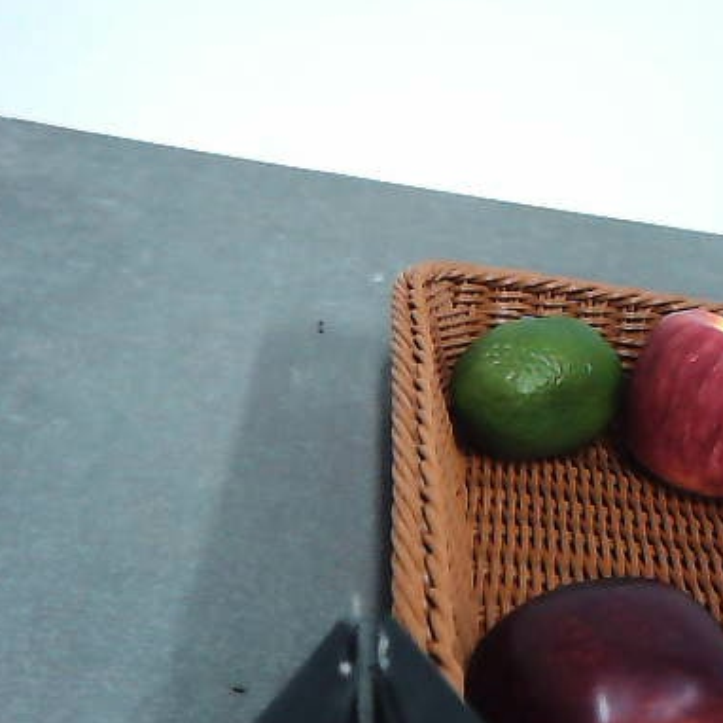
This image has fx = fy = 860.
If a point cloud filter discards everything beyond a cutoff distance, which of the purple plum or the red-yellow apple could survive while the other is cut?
the purple plum
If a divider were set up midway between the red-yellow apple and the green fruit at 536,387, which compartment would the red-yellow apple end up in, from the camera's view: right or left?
right
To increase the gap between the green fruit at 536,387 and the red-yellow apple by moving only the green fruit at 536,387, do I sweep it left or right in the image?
left
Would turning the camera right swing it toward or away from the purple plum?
toward
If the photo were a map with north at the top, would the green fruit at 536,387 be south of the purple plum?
no
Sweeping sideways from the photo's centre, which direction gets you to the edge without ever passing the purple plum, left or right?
left
